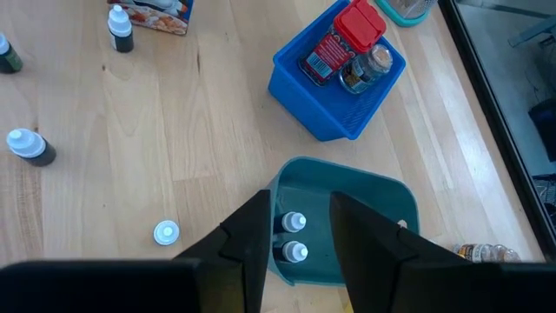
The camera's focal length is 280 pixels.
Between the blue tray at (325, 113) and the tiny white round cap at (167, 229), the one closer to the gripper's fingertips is the tiny white round cap.
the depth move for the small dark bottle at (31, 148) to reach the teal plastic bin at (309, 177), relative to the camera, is farther
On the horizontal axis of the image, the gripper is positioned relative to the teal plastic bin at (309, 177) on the left.
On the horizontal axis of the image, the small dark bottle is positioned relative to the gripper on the left.
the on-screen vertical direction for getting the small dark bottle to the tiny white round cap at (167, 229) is down
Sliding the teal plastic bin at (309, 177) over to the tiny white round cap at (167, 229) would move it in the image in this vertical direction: down.
